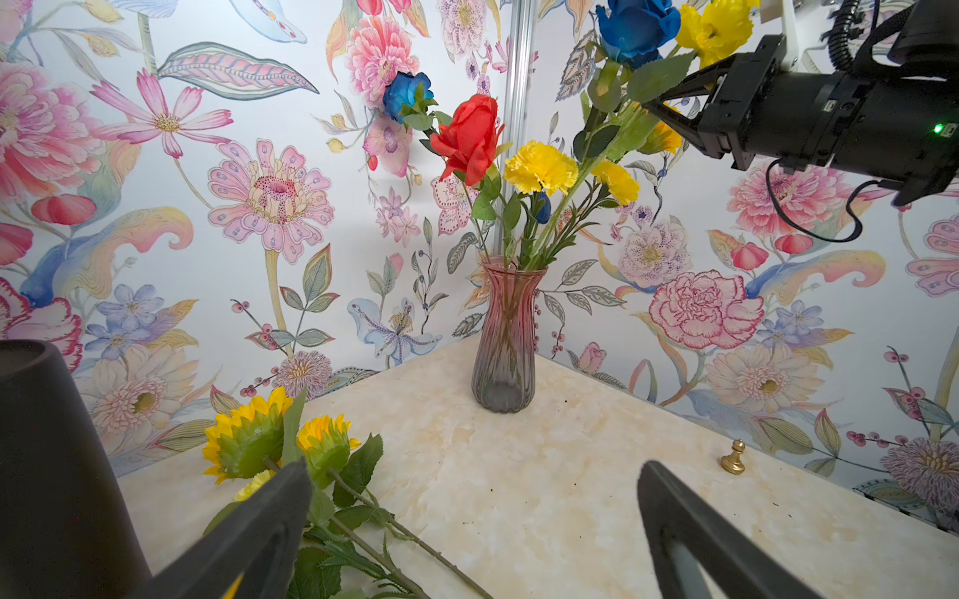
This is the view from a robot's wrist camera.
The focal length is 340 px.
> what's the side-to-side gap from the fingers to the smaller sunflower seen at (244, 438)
left 21.2 cm
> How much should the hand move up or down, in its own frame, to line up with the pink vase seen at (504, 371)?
down 23.8 cm
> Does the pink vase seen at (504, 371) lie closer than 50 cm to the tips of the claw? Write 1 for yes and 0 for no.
1
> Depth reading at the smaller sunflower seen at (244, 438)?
30.9 cm
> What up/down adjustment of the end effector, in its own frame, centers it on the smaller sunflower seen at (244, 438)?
down 16.4 cm
